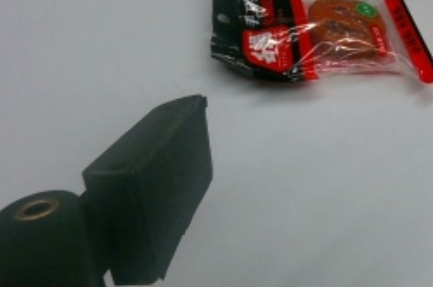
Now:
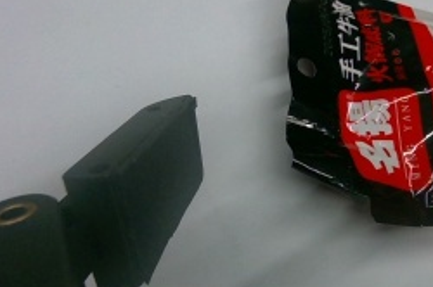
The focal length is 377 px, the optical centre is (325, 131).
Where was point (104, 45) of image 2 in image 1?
[114, 22]
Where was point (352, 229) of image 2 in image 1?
[252, 94]
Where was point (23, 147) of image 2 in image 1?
[79, 66]
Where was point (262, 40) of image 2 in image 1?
[203, 14]
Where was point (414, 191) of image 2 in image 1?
[282, 71]
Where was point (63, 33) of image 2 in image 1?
[91, 17]
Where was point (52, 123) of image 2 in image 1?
[92, 56]
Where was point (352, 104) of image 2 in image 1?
[251, 37]
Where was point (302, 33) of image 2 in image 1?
[221, 3]
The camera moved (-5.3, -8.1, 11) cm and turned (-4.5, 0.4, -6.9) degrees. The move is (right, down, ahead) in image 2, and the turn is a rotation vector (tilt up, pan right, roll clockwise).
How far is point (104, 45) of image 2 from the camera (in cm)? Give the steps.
Match in image 1: (114, 22)
Lens distortion: small
Corrected for the turn = (114, 22) rotated by (4.5, -0.4, 6.9) degrees = (121, -37)
Disparity in y = -37 - 45 = -82 px
Pixels from centre = -37 - 131 = -168 px
Depth = (focal length × move down - pixels from centre × move ahead) / disparity = (377 × (-8.1) - (-168) × 11) / (-82) = (-3053.7 - (-1848)) / (-82) = -1205.7 / (-82) = 14.7 cm
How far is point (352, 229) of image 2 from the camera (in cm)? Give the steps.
Match in image 1: (252, 94)
Lens distortion: small
Corrected for the turn = (252, 94) rotated by (4.5, -0.4, 6.9) degrees = (255, 55)
Disparity in y = 55 - 229 = -174 px
Pixels from centre = 55 - 131 = -76 px
Depth = (focal length × move down - pixels from centre × move ahead) / disparity = (377 × (-8.1) - (-76) × 11) / (-174) = (-3053.7 - (-836)) / (-174) = -2217.7 / (-174) = 12.7 cm
